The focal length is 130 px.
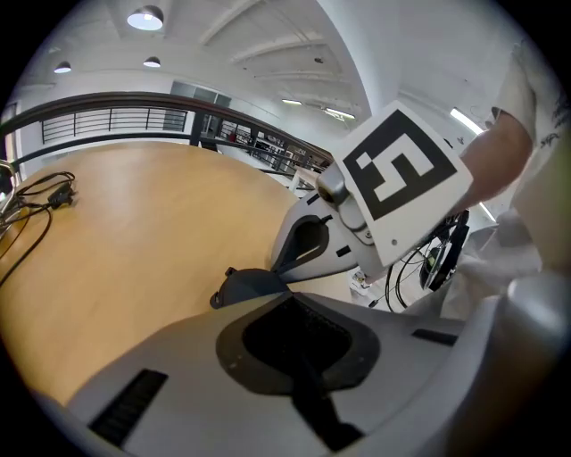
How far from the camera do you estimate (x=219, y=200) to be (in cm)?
27.8

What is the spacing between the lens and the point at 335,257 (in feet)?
0.39

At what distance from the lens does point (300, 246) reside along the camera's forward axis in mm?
175

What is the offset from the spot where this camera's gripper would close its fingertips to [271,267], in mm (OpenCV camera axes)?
(-27, -3, 54)

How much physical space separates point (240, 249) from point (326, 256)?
13.7 centimetres

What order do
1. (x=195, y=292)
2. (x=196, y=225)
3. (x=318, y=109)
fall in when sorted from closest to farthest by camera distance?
(x=195, y=292), (x=196, y=225), (x=318, y=109)

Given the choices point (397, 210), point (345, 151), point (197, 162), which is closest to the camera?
point (397, 210)

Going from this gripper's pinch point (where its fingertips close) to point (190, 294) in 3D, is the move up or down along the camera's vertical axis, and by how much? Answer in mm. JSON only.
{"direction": "down", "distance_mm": 22}

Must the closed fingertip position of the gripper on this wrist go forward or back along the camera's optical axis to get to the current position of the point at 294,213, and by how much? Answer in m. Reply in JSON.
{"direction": "forward", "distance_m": 0.048}

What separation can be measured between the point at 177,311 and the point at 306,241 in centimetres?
17.0

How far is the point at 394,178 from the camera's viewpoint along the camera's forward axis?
0.06 m

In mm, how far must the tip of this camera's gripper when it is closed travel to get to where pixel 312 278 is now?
29

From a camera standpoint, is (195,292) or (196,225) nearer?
(195,292)

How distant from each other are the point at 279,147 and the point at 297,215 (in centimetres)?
418.3

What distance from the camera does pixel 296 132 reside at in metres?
5.14

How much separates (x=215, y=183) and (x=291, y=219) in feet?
0.93

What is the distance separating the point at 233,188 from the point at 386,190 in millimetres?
359

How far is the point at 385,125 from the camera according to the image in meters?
0.07

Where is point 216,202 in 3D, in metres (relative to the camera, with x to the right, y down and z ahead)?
(-0.153, -0.055, 0.268)

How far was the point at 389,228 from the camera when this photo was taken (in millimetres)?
66

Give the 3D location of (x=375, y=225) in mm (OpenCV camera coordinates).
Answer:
(53, -1, 73)

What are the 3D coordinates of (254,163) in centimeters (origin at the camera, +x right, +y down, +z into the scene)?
(-97.3, -191.4, 375.6)

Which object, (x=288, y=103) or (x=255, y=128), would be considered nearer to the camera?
(x=255, y=128)

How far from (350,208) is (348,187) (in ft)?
0.07

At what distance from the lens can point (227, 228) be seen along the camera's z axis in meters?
0.23

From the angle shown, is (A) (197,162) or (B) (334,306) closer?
(B) (334,306)

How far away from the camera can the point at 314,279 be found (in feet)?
0.72
